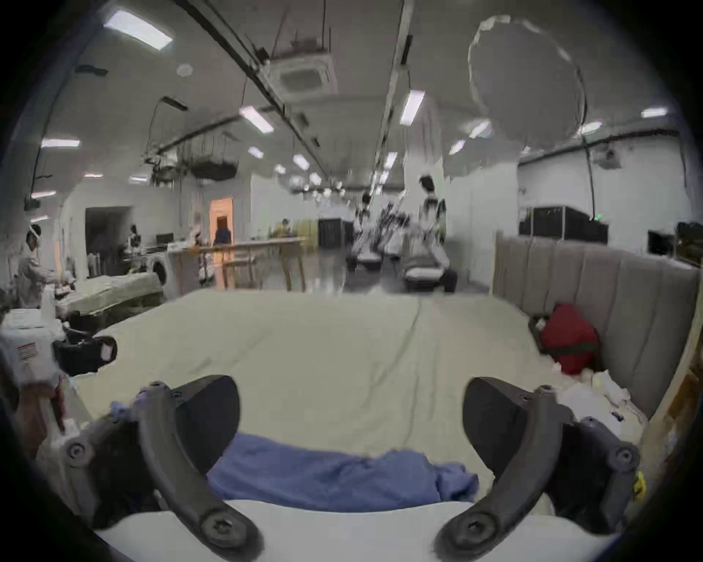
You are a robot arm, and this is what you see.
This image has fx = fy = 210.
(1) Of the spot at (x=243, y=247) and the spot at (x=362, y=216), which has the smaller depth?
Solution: The spot at (x=243, y=247) is nearer.
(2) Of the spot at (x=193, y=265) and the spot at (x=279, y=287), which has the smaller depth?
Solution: The spot at (x=193, y=265) is nearer.
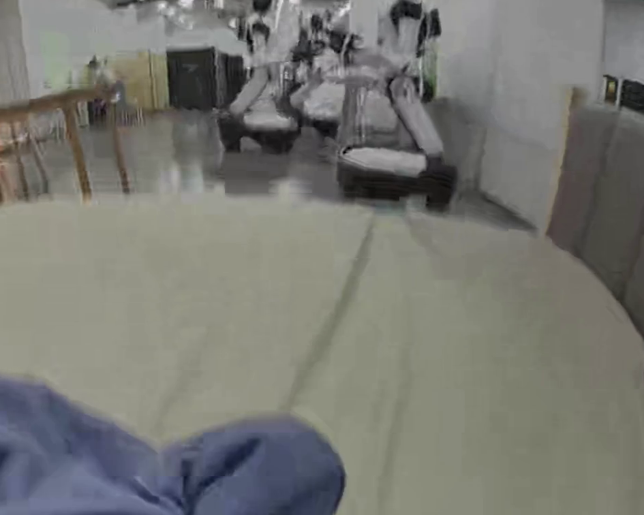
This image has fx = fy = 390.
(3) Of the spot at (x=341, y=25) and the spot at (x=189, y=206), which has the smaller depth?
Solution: The spot at (x=189, y=206) is nearer.
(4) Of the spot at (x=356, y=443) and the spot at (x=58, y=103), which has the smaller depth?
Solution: The spot at (x=356, y=443) is nearer.
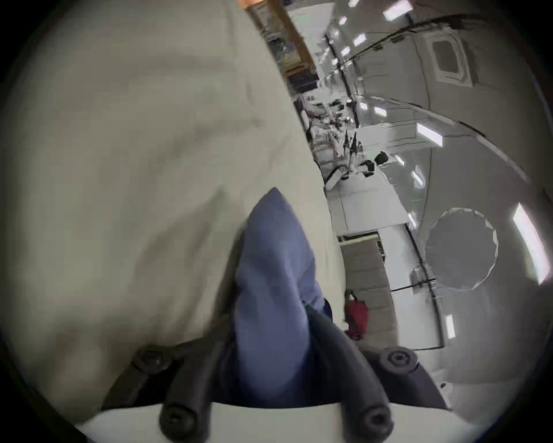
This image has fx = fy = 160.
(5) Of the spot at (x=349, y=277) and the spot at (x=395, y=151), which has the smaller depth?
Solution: The spot at (x=349, y=277) is nearer.
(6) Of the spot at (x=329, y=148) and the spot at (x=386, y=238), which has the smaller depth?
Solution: The spot at (x=329, y=148) is nearer.
